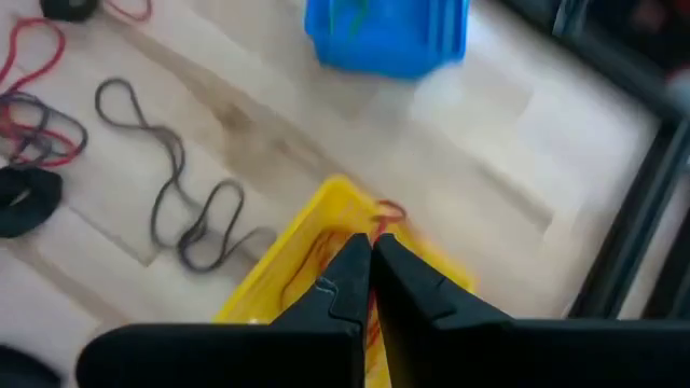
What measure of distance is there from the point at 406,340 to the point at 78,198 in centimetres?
26.6

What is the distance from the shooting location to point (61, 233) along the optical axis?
0.239 metres

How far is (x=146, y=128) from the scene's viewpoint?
0.261 meters

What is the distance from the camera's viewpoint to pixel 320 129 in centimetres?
27.9

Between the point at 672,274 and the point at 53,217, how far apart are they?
1.535 ft

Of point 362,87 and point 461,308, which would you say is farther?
point 362,87

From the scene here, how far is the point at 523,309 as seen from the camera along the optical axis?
0.271 metres

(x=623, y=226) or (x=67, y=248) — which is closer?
(x=67, y=248)

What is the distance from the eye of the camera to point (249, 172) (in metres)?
0.265

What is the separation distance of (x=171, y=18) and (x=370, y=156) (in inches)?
7.68

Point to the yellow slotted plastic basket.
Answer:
[283,259]

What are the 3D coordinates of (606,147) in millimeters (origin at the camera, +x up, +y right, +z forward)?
(39, 235, 310)

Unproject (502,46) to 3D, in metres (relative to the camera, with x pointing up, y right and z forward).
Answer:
(0.131, 0.145, 0.317)

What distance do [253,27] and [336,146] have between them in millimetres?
122

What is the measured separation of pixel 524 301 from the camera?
0.272 metres

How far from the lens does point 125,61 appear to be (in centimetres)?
26.9

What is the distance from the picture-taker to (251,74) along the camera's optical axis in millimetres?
281

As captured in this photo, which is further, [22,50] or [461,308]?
[22,50]
